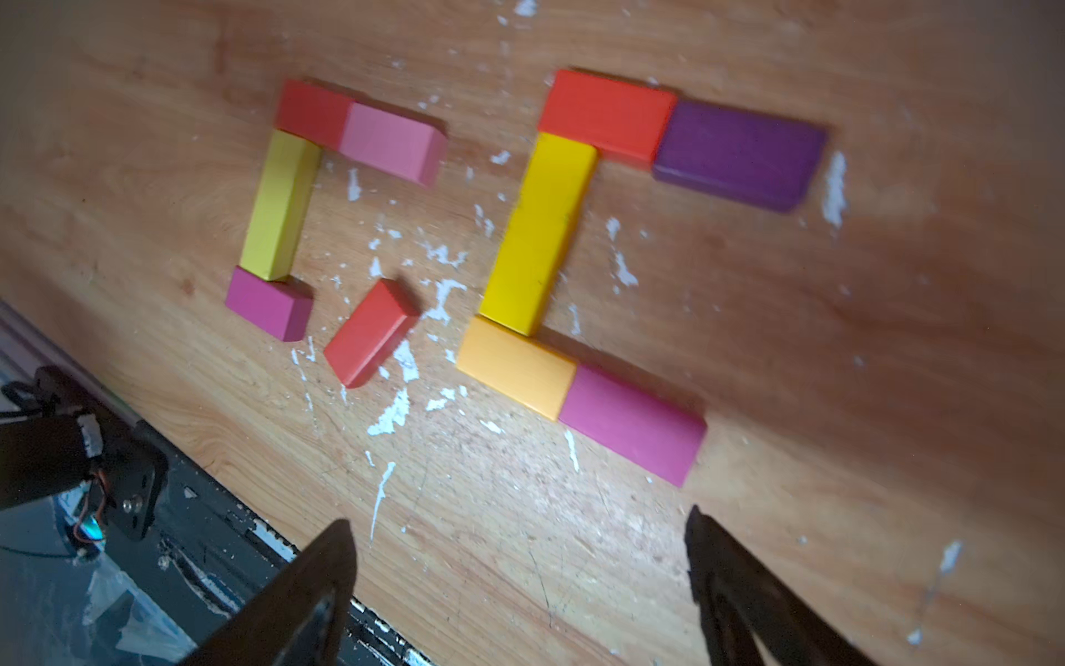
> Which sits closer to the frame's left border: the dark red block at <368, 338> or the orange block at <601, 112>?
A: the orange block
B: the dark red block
B
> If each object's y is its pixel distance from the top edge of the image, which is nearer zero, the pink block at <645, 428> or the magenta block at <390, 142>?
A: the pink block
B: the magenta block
B
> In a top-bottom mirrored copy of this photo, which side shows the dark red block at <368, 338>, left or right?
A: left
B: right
A
